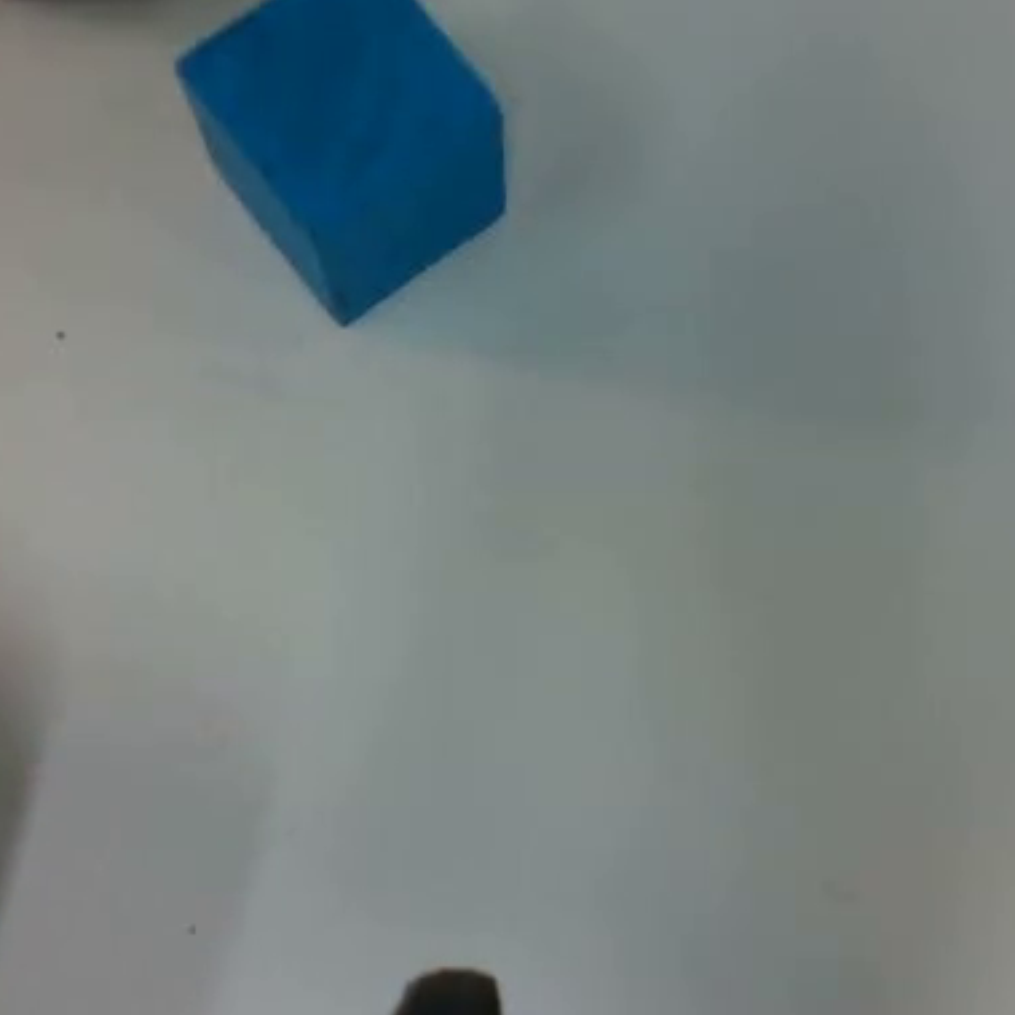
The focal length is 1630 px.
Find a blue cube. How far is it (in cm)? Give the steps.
Pixel: (346, 116)
Edges: (266, 4), (443, 256)
Span in the image = sqrt((443 - 266)^2 + (256 - 4)^2) = 308 px
Actual span: about 6.5 cm
Distance from the camera = focal length * actual span / span in the image = 1630 * 6.5 / 308 = 34.4 cm
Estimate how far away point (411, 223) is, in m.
0.353
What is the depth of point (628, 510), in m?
0.372
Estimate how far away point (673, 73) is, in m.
0.396
